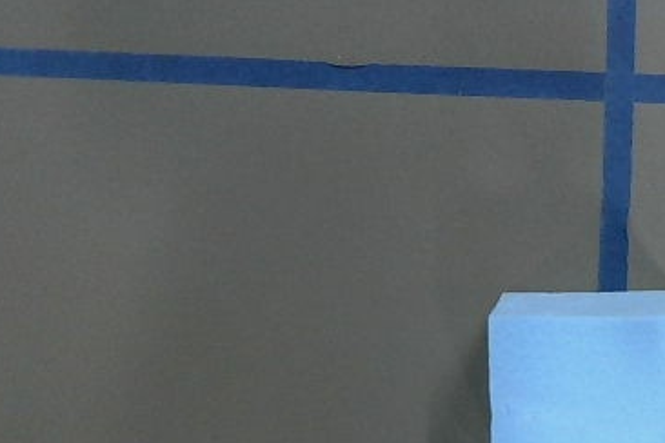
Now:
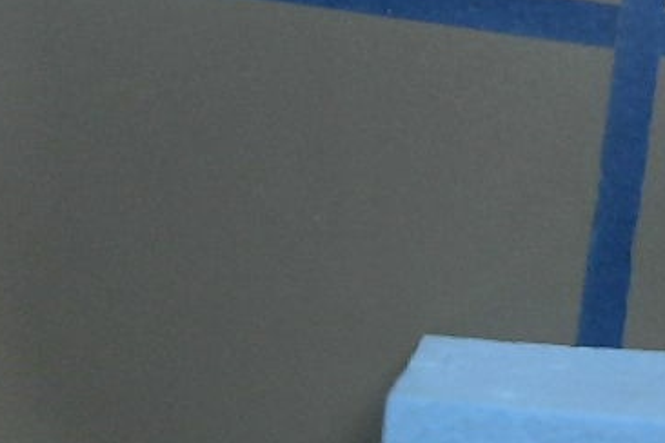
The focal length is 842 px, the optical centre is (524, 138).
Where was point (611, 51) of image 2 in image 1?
[602, 103]
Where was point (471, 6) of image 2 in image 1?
[511, 83]
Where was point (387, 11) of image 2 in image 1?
[458, 92]
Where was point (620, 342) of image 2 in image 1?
[625, 287]
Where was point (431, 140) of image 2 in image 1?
[494, 171]
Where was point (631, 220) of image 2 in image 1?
[625, 209]
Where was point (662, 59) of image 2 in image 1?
[635, 104]
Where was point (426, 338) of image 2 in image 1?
[504, 294]
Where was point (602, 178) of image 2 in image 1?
[604, 185]
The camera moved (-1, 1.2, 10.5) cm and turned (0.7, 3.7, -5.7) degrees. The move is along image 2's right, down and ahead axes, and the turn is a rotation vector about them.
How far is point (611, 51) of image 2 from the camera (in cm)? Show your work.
Same point in image 1: (602, 103)
Lens distortion: small
Without the rotation = (602, 103) rotated by (-0.7, -3.7, 5.7) degrees = (550, 119)
Shift in y = 119 - 51 = 68 px
Pixels from centre = 119 - 138 = -19 px
Depth = (focal length × move down - pixels from centre × move ahead) / shift = (842 × 1.2 - (-19) × 10.5) / 68 = (1010.4 - (-199.5)) / 68 = 1209.9 / 68 = 17.8 cm
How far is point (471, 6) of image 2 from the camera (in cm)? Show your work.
Same point in image 1: (511, 83)
Lens distortion: small
Without the rotation = (511, 83) rotated by (-0.7, -3.7, 5.7) degrees = (462, 89)
Shift in y = 89 - 6 = 83 px
Pixels from centre = 89 - 138 = -49 px
Depth = (focal length × move down - pixels from centre × move ahead) / shift = (842 × 1.2 - (-49) × 10.5) / 83 = (1010.4 - (-514.5)) / 83 = 1524.9 / 83 = 18.4 cm
